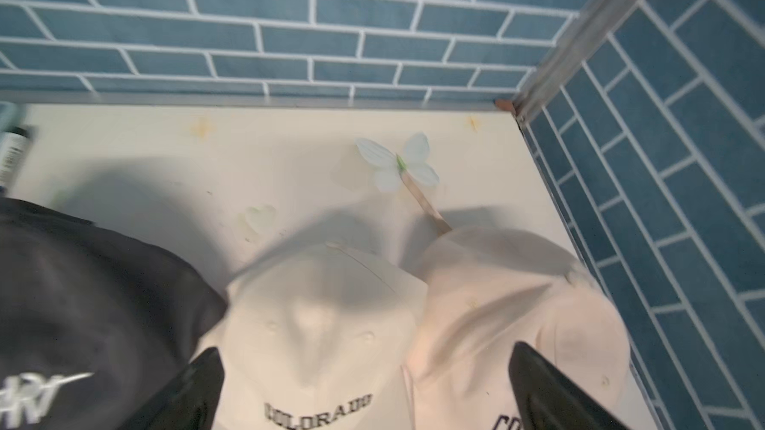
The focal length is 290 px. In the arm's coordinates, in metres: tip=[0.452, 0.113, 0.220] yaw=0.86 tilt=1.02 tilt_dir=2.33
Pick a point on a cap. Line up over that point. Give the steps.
Cap: pixel (312, 338)
Spot straight below the gripper: (331, 368)
Offset right in the image ≈ -0.014 m
Offset up in the image ≈ 0.017 m
Image right, in the arm's axes = (cos(yaw), sin(yaw)) = (cos(0.86), sin(0.86)) = (0.652, 0.758)
Image up, in the arm's axes = (-sin(yaw), cos(yaw)) = (-0.758, 0.652)
Move = offset right · image right + offset up · image up = -0.014 · (0.652, 0.758) + 0.017 · (-0.758, 0.652) = (-0.022, 0.000) m
Goal = tip + move = (0.452, 0.113) + (-0.022, 0.000) = (0.430, 0.113) m
Distance to move = √((-0.022)² + 0.000²) = 0.022 m
Lined up to begin with (within 0.02 m)? 0.022 ≥ 0.02, so no
